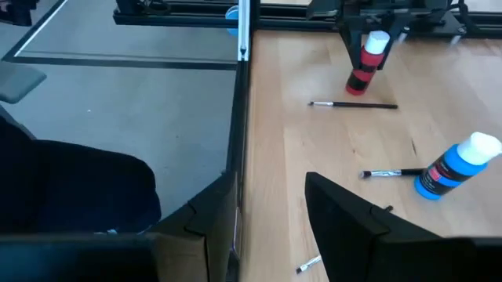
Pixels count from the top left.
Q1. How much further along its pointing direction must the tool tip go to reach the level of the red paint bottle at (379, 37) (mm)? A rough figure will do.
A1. 277mm

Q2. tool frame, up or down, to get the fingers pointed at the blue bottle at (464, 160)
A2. down

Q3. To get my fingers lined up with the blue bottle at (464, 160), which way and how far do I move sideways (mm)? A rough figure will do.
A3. right: 206mm

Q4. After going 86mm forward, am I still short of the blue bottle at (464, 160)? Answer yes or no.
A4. yes

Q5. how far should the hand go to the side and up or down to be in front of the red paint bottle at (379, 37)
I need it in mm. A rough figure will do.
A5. right: 166mm and up: 64mm

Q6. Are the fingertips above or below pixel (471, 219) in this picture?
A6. above

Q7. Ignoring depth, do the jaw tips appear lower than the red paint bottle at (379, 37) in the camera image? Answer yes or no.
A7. yes

